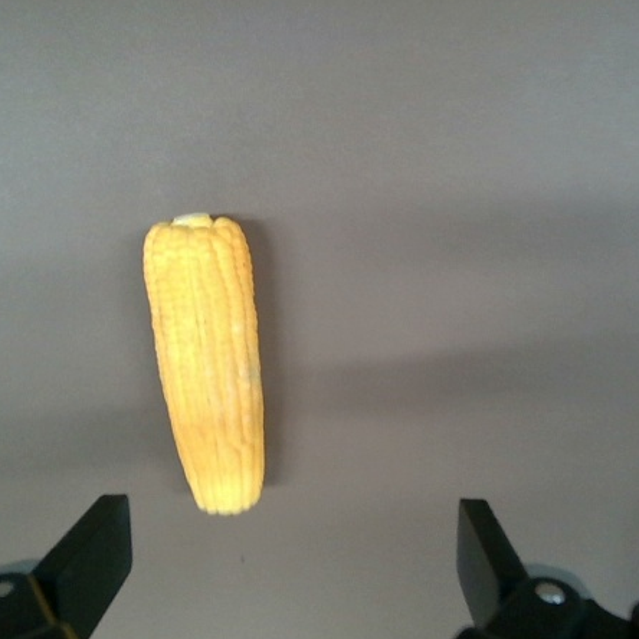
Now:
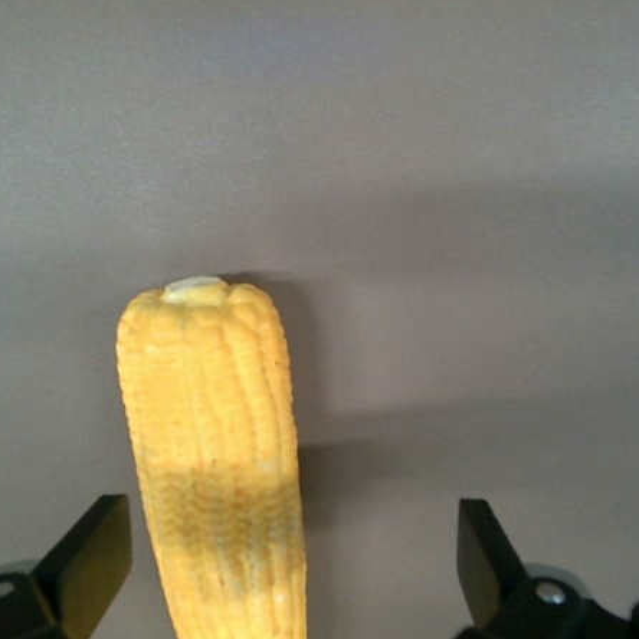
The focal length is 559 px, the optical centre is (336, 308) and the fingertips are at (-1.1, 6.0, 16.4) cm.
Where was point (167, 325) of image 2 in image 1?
[177, 237]
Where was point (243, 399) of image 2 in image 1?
[223, 283]
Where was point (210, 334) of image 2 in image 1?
[203, 242]
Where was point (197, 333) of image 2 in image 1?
[196, 241]
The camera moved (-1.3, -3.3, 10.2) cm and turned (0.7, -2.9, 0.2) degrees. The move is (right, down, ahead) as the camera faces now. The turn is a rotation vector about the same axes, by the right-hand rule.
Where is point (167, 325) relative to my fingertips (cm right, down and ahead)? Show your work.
In image 1: (177, 237)
Lens distortion: small
With the camera's turn undone = (177, 237) rotated by (-0.7, 2.9, -0.2) degrees = (207, 245)
Shift in y = 245 − 325 = -80 px
Pixels from centre = 245 − 308 = -63 px
Depth = (focal length × move down − pixels from centre × move ahead) ÷ shift = (559 × (-3.3) − (-63) × 10.2) ÷ (-80) = (-1844.7 − (-642.6)) ÷ (-80) = -1202.1 ÷ (-80) = 15.0 cm
Right of the camera = (x − centre x) × depth ÷ focal length = (167 − 336) × 15.0 ÷ 559 = -4.5 cm
Down from the camera = (y − centre y) × depth ÷ focal length = (325 − 308) × 15.0 ÷ 559 = 0.5 cm
From the fingertips = (right, down, depth) − fingertips = (-4.5, 0.5, 15.0) − (-1.1, 6.0, 16.4) = (-3.4, -5.5, -1.4) cm
Between the fingers? no
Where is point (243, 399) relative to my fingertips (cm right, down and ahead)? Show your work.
In image 1: (223, 283)
Lens distortion: small
With the camera's turn undone = (223, 283) rotated by (-0.7, 2.9, -0.2) degrees = (252, 290)
Shift in y = 290 − 399 = -109 px
Pixels from centre = 290 − 308 = -18 px
Depth = (focal length × move down − pixels from centre × move ahead) ÷ shift = (559 × (-3.3) − (-18) × 10.2) ÷ (-109) = (-1844.7 − (-183.6)) ÷ (-109) = -1661.1 ÷ (-109) = 15.2 cm
Right of the camera = (x − centre x) × depth ÷ focal length = (243 − 336) × 15.2 ÷ 559 = -2.5 cm
Down from the camera = (y − centre y) × depth ÷ focal length = (399 − 308) × 15.2 ÷ 559 = 2.5 cm
From the fingertips = (right, down, depth) − fingertips = (-2.5, 2.5, 15.2) − (-1.1, 6.0, 16.4) = (-1.4, -3.5, -1.2) cm
Between the fingers? no
